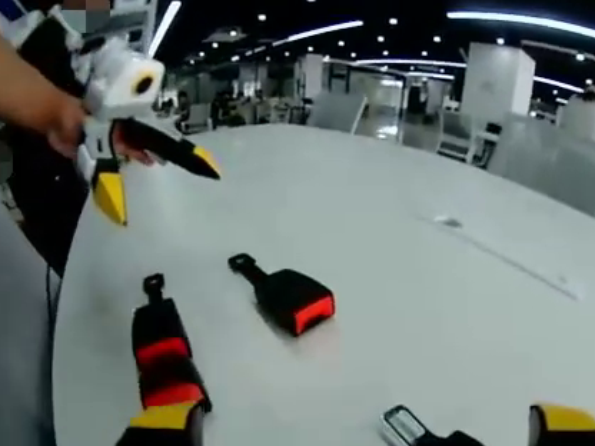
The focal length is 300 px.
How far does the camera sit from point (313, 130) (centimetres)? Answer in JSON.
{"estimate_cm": 150.7}
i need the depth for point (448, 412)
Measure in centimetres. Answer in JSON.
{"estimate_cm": 16.9}
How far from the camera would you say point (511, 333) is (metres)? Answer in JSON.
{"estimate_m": 0.235}
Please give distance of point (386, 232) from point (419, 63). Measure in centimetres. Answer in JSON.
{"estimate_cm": 652.9}
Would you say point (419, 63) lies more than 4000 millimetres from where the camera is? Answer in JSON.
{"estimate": true}
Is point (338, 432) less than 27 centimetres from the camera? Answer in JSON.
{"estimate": true}
